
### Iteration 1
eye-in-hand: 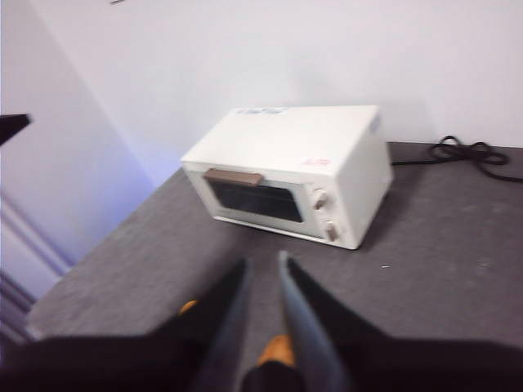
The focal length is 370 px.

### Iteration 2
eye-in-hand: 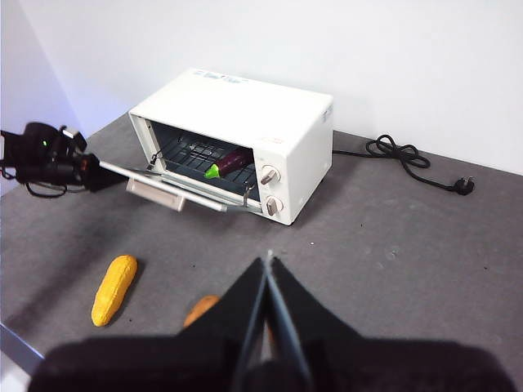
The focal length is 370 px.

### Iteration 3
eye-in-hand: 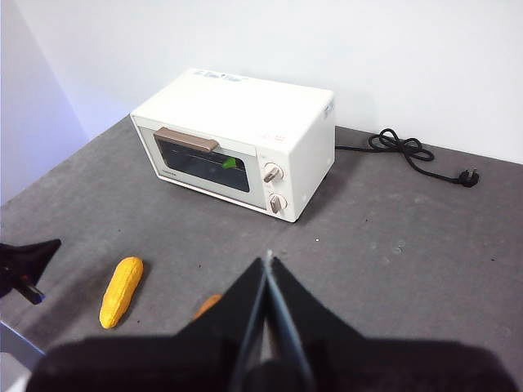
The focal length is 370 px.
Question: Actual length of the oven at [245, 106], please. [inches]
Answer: 16.7 in

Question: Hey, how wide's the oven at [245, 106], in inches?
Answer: 10.4 in

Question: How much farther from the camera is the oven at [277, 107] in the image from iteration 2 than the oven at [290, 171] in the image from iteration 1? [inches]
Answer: 3.8 in

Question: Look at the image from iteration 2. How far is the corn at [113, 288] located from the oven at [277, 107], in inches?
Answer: 17.2 in

